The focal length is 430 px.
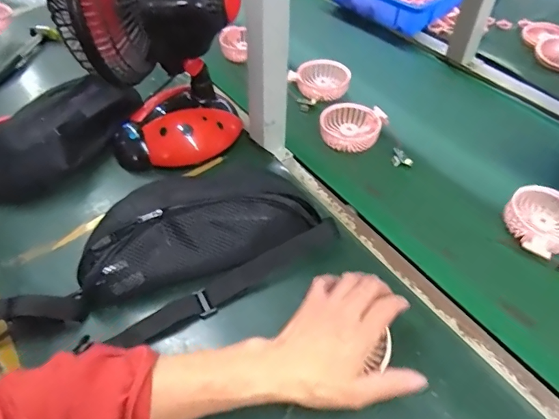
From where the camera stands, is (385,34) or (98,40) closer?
(98,40)

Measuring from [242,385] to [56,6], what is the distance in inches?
16.41

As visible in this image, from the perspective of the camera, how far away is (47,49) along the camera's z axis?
0.845m

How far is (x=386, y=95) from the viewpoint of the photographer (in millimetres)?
1031

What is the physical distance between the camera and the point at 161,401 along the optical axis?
0.345 metres

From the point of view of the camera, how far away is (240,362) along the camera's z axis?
1.190 feet

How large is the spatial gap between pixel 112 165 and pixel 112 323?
0.241m

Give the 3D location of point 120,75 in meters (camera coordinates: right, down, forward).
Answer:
(-0.186, -0.157, 0.497)

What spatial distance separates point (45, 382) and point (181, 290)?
0.575 ft

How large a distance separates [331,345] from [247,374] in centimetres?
7.6

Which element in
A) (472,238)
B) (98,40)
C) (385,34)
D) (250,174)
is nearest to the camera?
(98,40)

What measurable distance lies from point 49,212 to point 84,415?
1.158 ft

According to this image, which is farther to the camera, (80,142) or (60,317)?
(80,142)

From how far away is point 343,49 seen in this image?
998mm

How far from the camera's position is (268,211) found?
19.84 inches

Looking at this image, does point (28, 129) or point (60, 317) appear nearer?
point (60, 317)

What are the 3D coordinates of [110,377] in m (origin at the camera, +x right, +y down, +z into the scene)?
(-0.130, 0.128, 0.325)

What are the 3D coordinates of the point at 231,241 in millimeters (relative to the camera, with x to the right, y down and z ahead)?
(-55, 36, 489)

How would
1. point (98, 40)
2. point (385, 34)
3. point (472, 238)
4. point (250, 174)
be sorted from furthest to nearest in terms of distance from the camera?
point (385, 34) > point (472, 238) > point (250, 174) > point (98, 40)

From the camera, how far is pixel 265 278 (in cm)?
49.0

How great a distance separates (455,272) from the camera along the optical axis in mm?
618

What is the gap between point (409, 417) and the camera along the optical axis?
0.403 m

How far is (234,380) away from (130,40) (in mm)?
373
